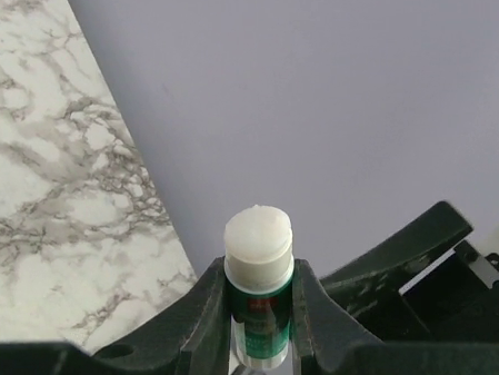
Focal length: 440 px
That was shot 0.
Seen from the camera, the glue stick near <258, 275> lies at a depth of 11.3 cm.
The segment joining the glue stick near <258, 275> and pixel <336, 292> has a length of 9.0 cm.
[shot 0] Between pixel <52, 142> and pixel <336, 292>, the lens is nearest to pixel <336, 292>.
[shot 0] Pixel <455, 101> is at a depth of 56.0 cm.
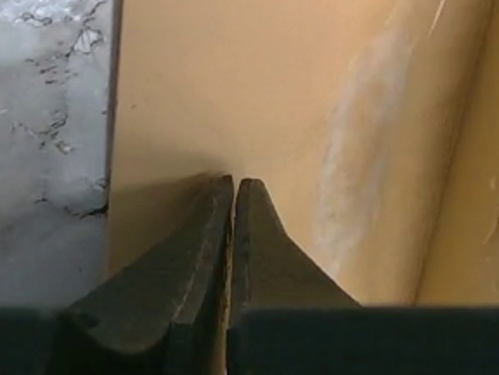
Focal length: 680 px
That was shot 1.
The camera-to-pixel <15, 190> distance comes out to 12.3 cm.
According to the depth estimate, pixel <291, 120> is 15.6 cm from the camera.
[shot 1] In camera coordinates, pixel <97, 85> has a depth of 12.4 cm.
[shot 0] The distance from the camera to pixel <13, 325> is 46.2 cm.
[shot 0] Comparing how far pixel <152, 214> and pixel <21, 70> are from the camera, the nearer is pixel <21, 70>.
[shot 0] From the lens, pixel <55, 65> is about 66.0 cm away.
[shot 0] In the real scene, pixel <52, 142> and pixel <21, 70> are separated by 10.2 cm, point to point.
